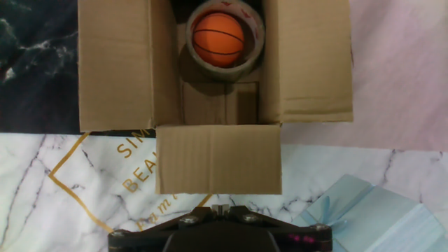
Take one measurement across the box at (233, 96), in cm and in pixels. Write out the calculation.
True size ≈ 20.9 cm
Endpoints: (79, 96), (351, 96)
Apparent size = 351 − 79 = 272 px
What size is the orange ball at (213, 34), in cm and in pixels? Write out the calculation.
True size ≈ 5.8 cm
Endpoints: (200, 21), (237, 58)
Apparent size = √((237 − 200)² + (58 − 21)²) = 52 px
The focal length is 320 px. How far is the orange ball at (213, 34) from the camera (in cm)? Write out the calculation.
Depth = focal length × true size / apparent size = 320 × 5.8 / 52 = 35.7 cm
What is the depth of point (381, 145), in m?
0.41
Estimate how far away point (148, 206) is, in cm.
40.2
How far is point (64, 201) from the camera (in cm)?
40.1
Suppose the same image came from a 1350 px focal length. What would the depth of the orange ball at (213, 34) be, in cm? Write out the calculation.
Depth = focal length × true size / apparent size = 1350 × 5.8 / 52 = 150.6 cm
